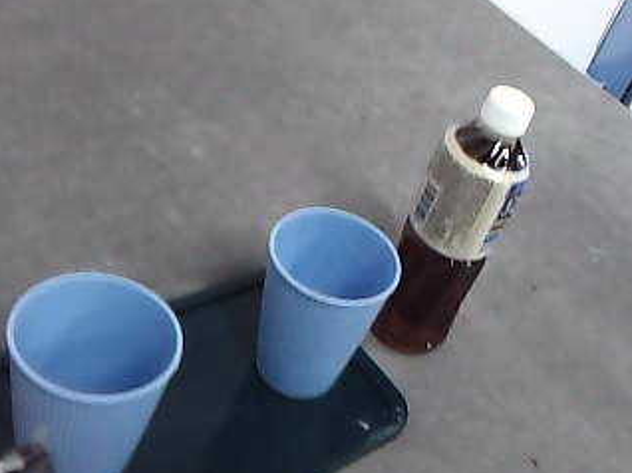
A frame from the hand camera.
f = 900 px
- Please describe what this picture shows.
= The picture shows two blue cups on a dark tray, with a white-capped bottle of dark brown liquid standing beside it on a grey surface.
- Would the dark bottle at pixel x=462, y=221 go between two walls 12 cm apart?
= yes
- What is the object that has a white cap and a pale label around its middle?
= It is a plastic bottle containing a dark brown liquid.
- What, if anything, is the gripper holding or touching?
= The gripper does not appear to be clearly holding anything, although a small part of what may be the gripper is visible in front of the cup at the lower left.
